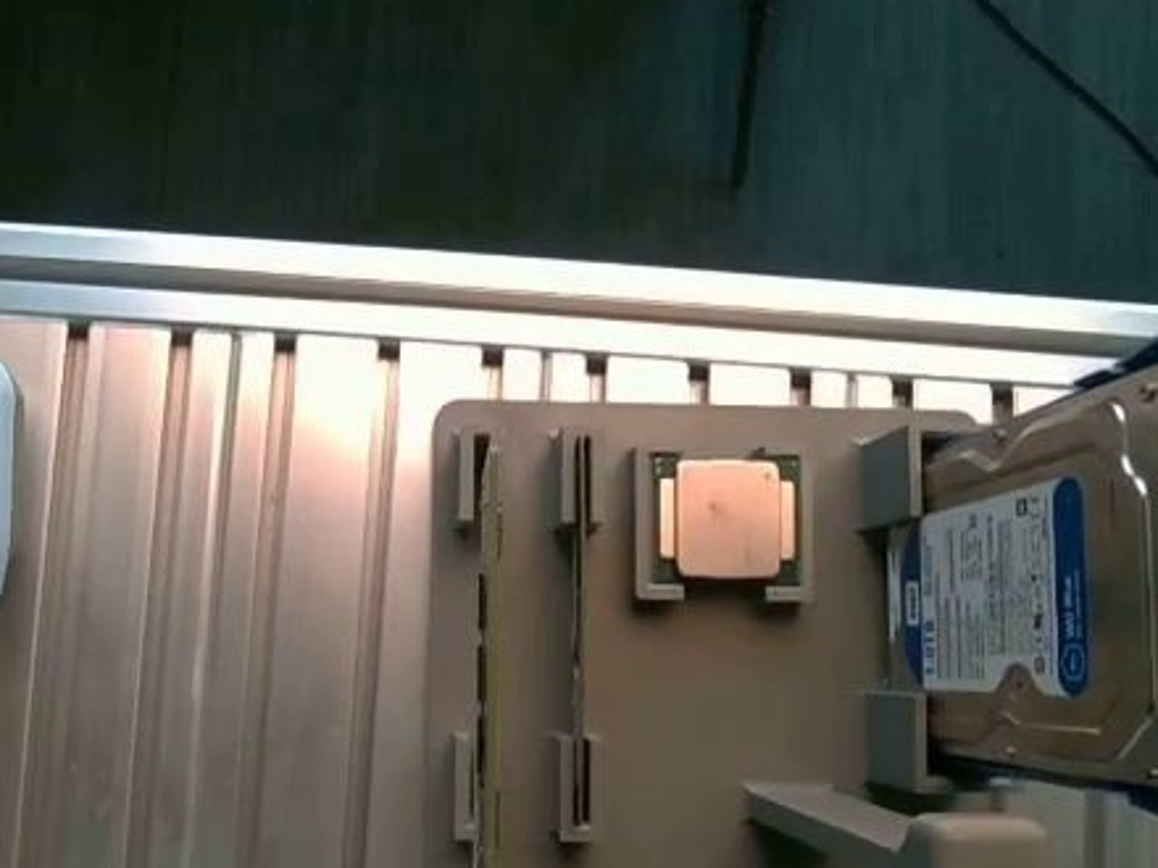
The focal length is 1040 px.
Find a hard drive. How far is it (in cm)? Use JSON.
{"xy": [1069, 606], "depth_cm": 27.3}
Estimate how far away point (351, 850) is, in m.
0.381
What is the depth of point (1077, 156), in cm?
132.2
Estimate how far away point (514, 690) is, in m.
0.379
